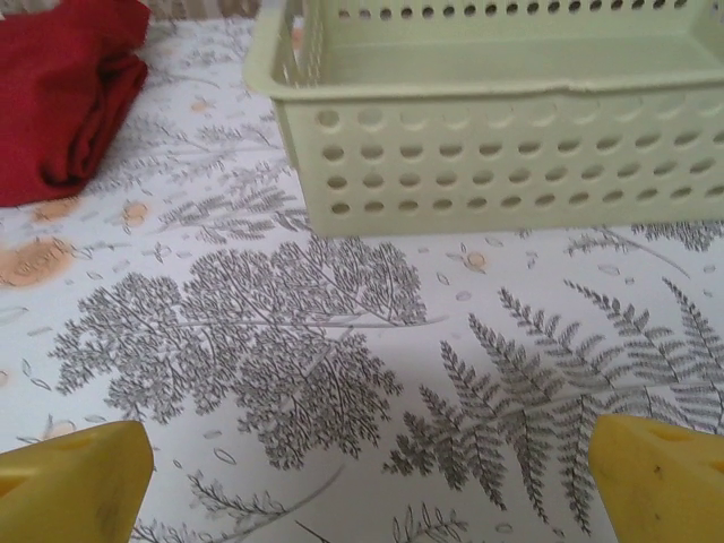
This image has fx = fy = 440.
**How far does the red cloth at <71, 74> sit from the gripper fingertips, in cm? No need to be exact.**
26 cm.

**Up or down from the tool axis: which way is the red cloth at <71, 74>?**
Up.

